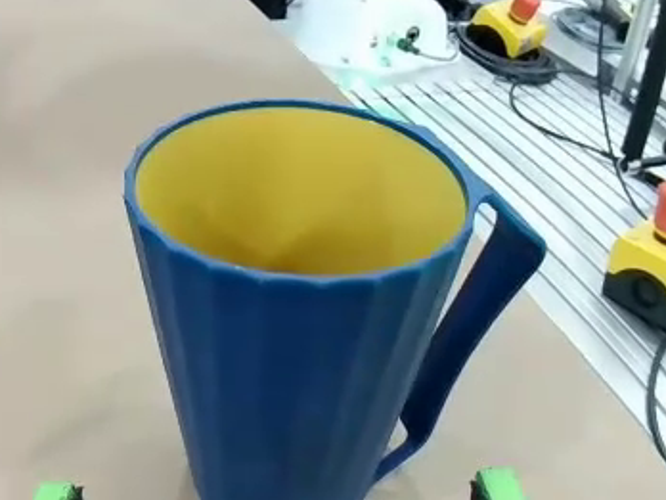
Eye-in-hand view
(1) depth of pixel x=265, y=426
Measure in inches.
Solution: 6.1
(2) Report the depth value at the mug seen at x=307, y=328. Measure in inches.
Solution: 5.3
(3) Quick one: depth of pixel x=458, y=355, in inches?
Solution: 8.3
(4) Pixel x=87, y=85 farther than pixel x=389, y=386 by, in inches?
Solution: 11.4
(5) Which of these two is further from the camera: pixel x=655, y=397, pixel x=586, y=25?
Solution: pixel x=586, y=25
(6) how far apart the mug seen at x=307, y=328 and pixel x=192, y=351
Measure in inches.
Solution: 1.2
